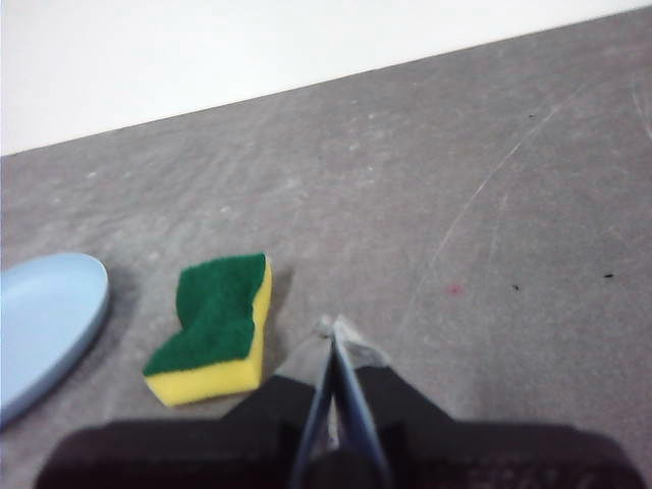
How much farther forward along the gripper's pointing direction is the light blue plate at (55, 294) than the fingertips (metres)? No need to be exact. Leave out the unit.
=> 0.26
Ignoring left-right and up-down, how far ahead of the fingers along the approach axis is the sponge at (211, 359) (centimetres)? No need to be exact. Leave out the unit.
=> 11
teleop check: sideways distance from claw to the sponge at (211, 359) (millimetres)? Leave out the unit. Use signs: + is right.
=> -70
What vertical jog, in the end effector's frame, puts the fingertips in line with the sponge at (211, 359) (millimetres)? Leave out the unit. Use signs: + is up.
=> -85
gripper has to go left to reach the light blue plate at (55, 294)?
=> yes
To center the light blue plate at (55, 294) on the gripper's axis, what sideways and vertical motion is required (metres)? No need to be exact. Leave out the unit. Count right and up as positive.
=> -0.25, -0.13
